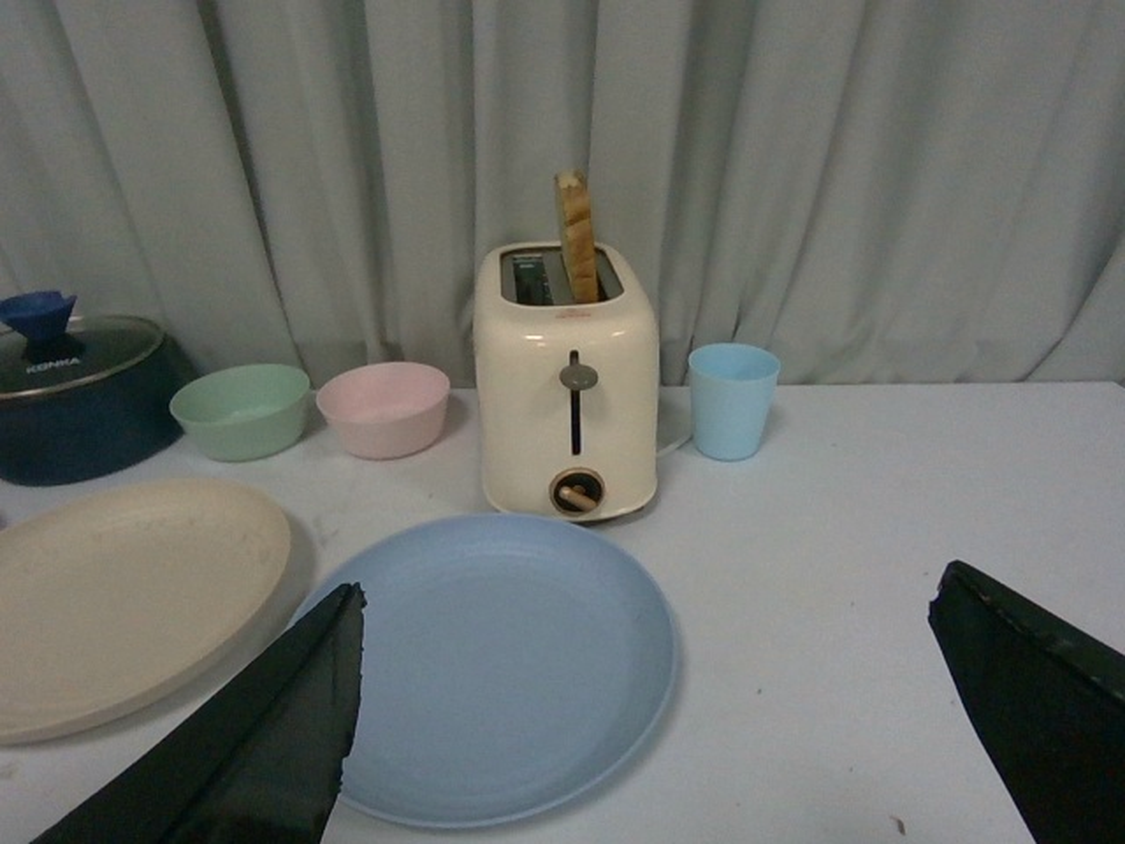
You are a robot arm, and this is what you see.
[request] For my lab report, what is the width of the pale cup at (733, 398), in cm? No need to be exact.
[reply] 7 cm
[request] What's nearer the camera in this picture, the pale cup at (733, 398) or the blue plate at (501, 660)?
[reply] the blue plate
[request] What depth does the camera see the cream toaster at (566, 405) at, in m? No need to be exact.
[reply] 0.47 m
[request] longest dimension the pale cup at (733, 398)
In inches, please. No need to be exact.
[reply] 4 in
